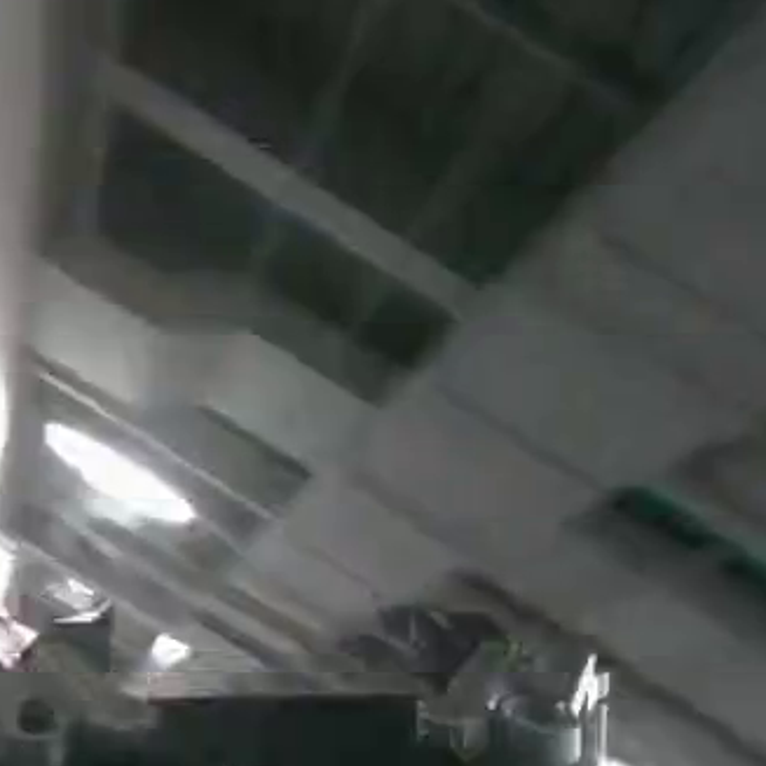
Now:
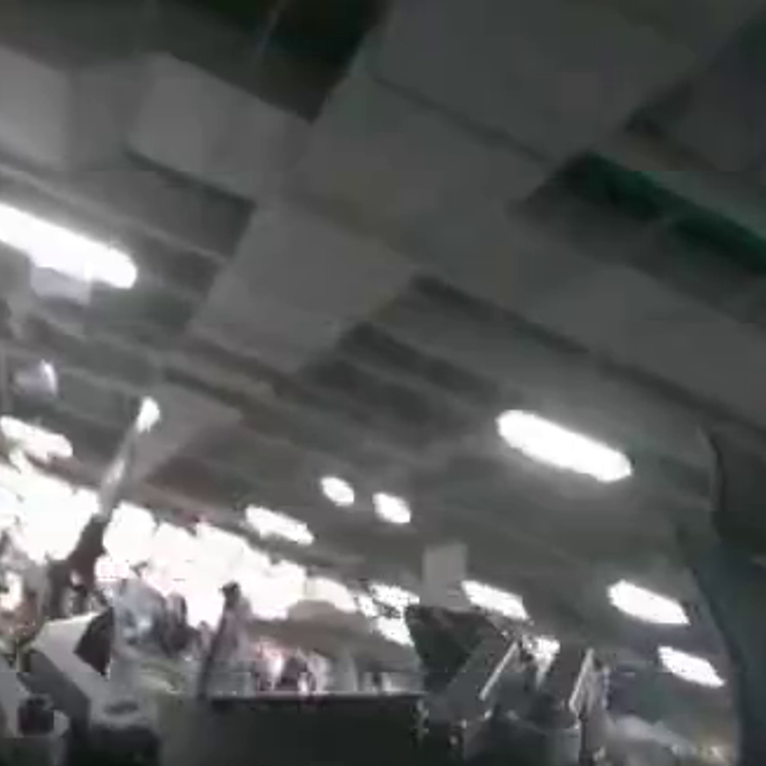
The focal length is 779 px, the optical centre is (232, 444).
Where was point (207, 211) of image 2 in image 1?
[264, 469]
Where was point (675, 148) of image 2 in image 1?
[724, 493]
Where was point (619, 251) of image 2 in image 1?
[666, 579]
